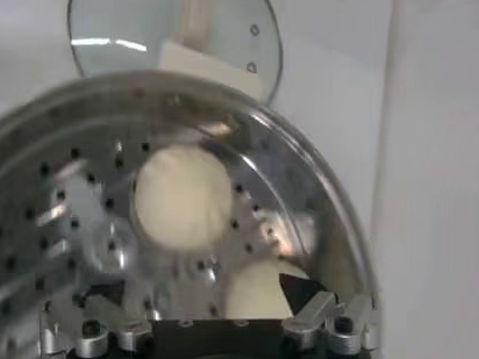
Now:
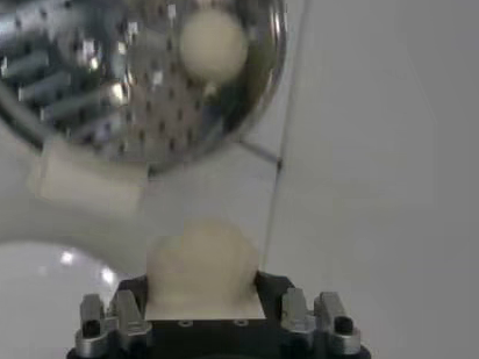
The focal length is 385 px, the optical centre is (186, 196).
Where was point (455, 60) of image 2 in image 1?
out of view
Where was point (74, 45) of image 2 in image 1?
hidden
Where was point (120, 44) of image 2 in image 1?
hidden
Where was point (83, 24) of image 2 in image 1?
hidden
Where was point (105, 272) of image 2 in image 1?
out of view
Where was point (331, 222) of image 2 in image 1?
out of view
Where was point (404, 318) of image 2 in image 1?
out of view
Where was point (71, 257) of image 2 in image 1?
out of view
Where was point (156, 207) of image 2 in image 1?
out of view
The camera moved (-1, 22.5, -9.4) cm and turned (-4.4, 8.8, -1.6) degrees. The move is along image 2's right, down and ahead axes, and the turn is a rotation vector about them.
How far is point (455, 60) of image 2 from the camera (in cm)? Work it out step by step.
Match in image 1: out of view, so can't triangulate
Depth ≈ 77.1 cm
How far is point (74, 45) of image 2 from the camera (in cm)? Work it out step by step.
Match in image 1: hidden, so can't triangulate
Depth ≈ 35.5 cm
